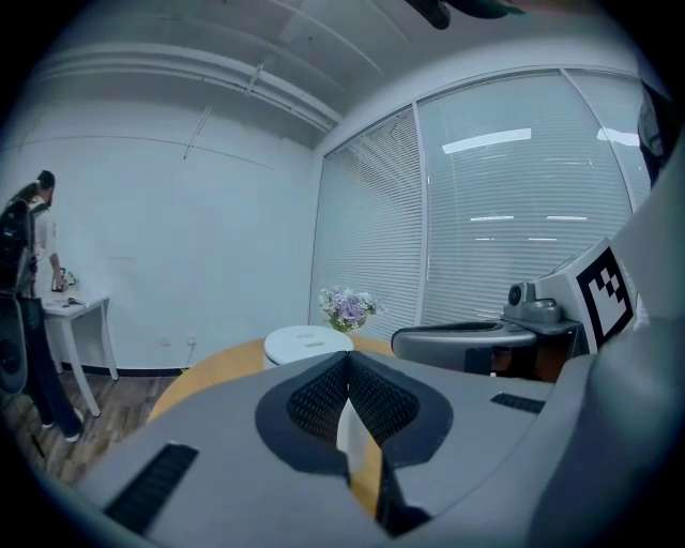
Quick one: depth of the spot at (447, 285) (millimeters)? 693 mm
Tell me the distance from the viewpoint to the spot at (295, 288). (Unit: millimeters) 1689 mm
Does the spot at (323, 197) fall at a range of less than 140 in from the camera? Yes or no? yes
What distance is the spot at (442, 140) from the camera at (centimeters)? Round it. 67 cm
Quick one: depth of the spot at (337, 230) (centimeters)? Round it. 131 cm
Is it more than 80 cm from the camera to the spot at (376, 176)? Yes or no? yes
